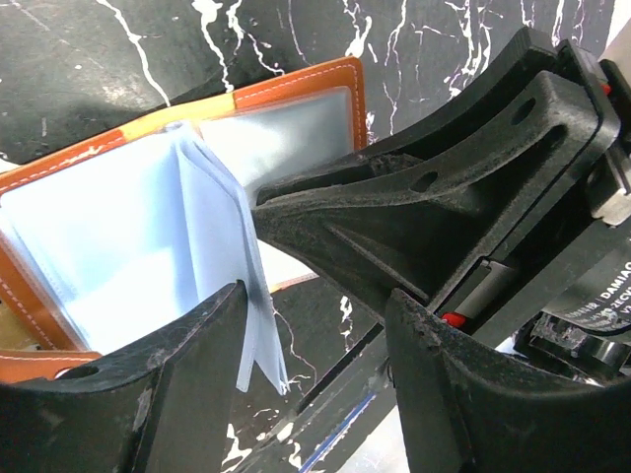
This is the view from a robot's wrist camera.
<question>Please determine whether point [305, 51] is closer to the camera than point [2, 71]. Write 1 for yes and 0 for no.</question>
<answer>0</answer>
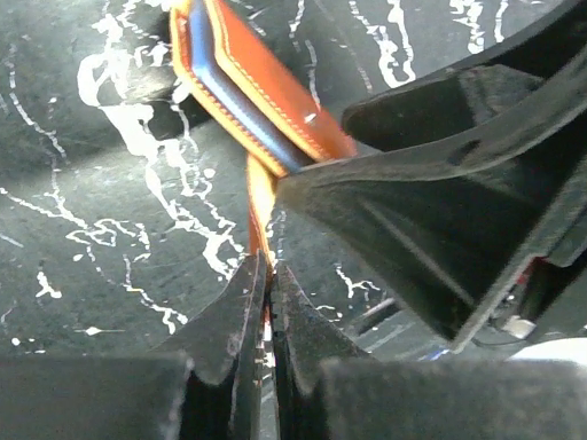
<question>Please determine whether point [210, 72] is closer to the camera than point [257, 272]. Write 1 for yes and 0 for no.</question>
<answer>0</answer>
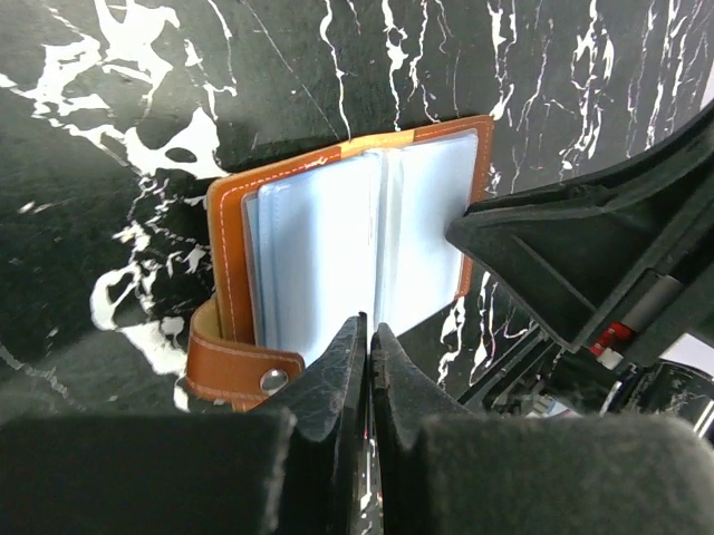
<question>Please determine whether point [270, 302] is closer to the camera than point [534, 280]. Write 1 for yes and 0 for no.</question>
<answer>1</answer>
